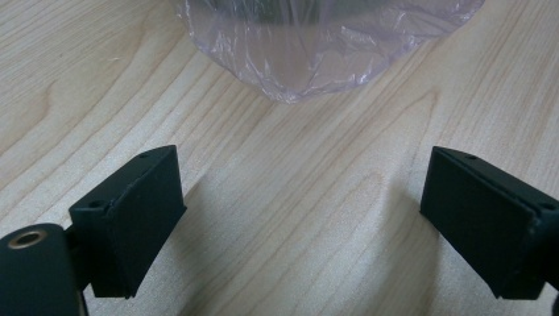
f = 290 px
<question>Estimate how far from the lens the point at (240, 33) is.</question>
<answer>Roughly 12.5 centimetres from the viewpoint.</answer>
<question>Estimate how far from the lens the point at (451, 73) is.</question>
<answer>Roughly 12.6 centimetres from the viewpoint.</answer>
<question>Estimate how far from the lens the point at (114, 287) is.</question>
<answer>Roughly 6.5 centimetres from the viewpoint.</answer>
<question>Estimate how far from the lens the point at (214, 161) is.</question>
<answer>Roughly 10.7 centimetres from the viewpoint.</answer>
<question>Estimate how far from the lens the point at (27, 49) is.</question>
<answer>Roughly 13.1 centimetres from the viewpoint.</answer>
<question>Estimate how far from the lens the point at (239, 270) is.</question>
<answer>Roughly 9.1 centimetres from the viewpoint.</answer>
